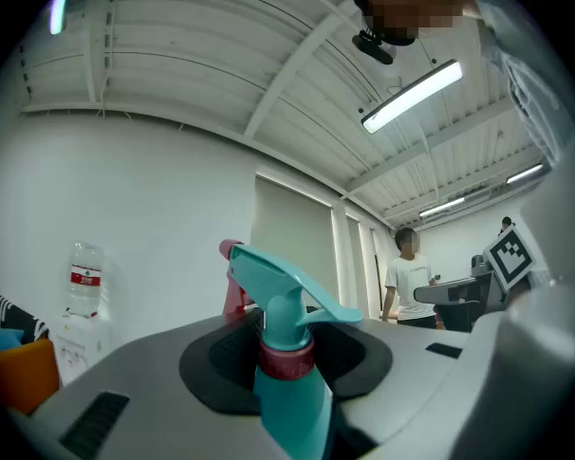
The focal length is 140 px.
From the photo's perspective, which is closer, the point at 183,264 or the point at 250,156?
the point at 183,264

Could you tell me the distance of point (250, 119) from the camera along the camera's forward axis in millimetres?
1271

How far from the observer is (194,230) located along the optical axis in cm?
103.5

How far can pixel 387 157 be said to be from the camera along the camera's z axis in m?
1.874

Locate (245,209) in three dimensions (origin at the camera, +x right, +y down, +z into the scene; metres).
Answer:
(-0.419, -0.210, 1.383)

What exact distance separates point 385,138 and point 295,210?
1644 millimetres

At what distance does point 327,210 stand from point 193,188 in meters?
2.146

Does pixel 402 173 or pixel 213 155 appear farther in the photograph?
pixel 402 173

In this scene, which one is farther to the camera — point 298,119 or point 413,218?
point 413,218

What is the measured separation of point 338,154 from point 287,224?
4.206ft

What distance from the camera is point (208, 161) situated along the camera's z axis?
1.302 m

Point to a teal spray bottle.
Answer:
[288,392]

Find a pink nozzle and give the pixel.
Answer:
[232,282]

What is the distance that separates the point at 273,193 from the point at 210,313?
155.4 cm

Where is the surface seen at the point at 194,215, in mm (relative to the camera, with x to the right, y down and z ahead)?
(-781, -126, 1071)

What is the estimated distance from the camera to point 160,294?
743 millimetres

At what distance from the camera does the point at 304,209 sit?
2176 millimetres

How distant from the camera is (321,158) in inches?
78.80

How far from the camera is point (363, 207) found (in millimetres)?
2865
